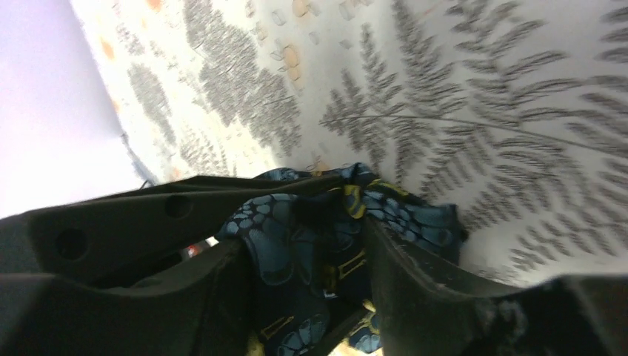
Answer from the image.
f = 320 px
<question>The fabric @ x=297, y=230: nearer than 4.4 cm to the end effector's fingertips?</question>
<answer>yes</answer>
